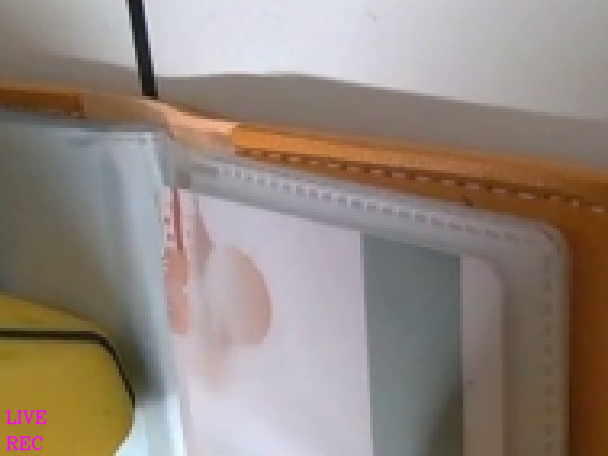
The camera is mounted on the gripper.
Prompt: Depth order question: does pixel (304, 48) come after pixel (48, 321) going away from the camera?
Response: no

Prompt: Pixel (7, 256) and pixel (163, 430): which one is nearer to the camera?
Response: pixel (163, 430)

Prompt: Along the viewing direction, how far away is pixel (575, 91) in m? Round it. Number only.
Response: 0.08

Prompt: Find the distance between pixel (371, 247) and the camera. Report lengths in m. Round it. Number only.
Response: 0.09

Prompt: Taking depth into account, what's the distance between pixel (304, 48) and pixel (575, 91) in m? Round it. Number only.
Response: 0.04

